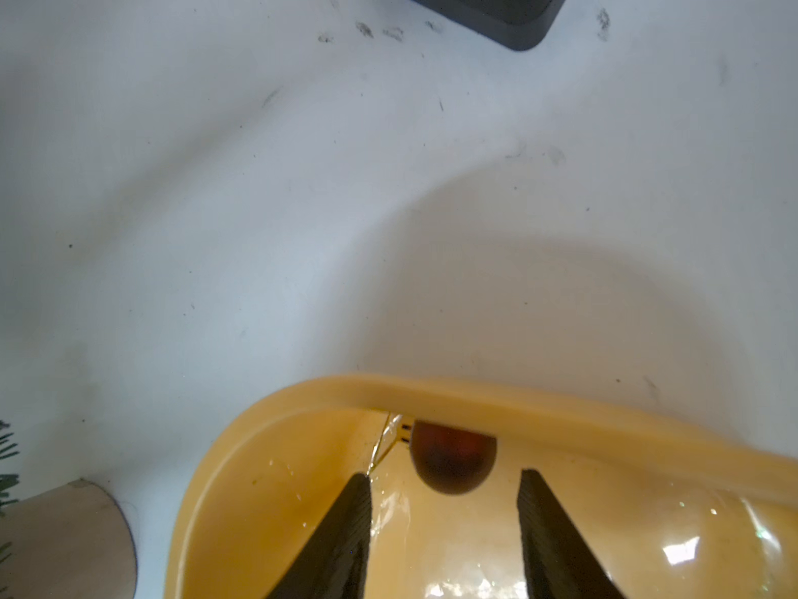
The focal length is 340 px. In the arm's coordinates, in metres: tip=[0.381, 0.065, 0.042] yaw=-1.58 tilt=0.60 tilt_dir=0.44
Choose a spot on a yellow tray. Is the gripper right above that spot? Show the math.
Yellow tray: at (712, 524)
Spot straight below the gripper: (462, 455)
Offset right in the picture ≈ 0.075 m
Offset up in the picture ≈ -0.010 m
Picture right, in the arm's axes = (cos(yaw), sin(yaw)) = (cos(-1.58), sin(-1.58)) = (-0.009, -1.000)
Picture up, in the arm's axes = (-sin(yaw), cos(yaw)) = (1.000, -0.009)
Move = offset right × picture right + offset up × picture up = 0.075 × (-0.009, -1.000) + (-0.010) × (1.000, -0.009) = (-0.011, -0.075) m
New position = tip + move = (0.381, 0.065) + (-0.011, -0.075) = (0.370, -0.010) m
Distance to move = √((-0.011)² + (-0.075)²) = 0.076 m
Lined up (within 0.02 m)? 0.076 ≥ 0.02, so no
